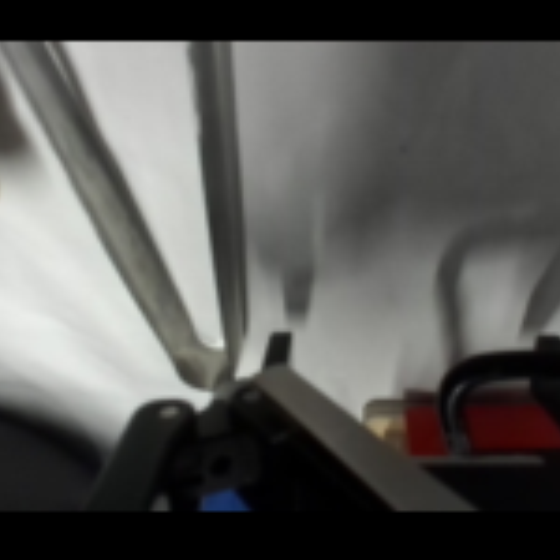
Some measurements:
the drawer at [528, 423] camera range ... 6.3 in
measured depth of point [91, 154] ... 5.3 in
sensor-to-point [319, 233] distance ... 5.6 in
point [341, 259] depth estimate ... 5.8 in
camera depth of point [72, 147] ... 5.3 in
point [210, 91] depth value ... 4.7 in
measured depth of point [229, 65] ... 4.6 in
